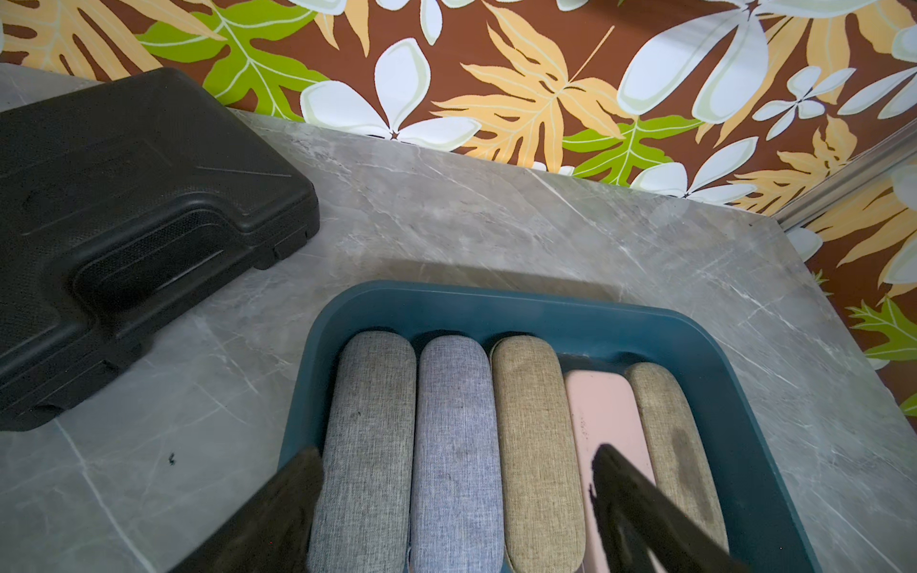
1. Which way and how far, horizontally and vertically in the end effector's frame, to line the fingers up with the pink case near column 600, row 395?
right 125 millimetres, down 119 millimetres
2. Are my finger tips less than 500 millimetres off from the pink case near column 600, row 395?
yes
